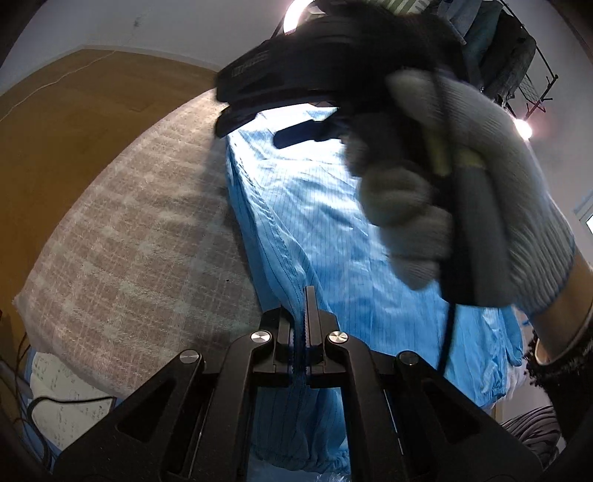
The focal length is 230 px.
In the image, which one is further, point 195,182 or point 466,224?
point 195,182

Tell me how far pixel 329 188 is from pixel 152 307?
0.25 metres

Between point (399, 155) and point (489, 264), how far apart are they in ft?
0.18

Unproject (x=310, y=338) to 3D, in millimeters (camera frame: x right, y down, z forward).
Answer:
(5, 40, 83)

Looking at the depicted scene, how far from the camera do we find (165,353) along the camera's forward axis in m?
0.13

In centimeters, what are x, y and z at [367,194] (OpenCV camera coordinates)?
(2.8, -1.6, 8.8)

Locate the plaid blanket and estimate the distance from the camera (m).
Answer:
(141, 237), 0.169 m

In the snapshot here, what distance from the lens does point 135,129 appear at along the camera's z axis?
0.62m

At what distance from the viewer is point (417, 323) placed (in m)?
0.23

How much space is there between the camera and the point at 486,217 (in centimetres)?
6.2

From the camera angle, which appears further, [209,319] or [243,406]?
[209,319]

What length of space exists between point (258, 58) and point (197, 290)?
163mm

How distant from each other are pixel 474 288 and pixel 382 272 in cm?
18.0

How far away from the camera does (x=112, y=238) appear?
155 mm

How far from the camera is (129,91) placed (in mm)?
724

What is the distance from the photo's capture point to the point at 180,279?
165 mm

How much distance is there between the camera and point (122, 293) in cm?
13.7

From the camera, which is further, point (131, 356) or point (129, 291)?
point (129, 291)
